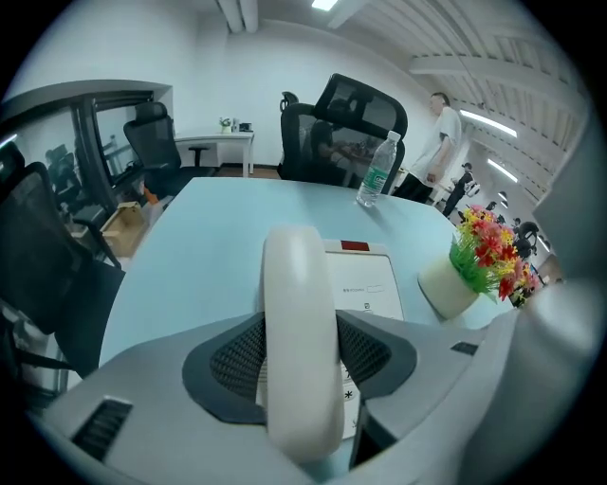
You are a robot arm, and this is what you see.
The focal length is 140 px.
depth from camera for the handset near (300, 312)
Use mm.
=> 86 mm
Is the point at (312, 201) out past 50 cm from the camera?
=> Nope
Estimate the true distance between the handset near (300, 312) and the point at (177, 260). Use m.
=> 0.212 m
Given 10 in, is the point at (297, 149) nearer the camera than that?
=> Nope
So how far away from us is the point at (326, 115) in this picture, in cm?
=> 33.9 cm
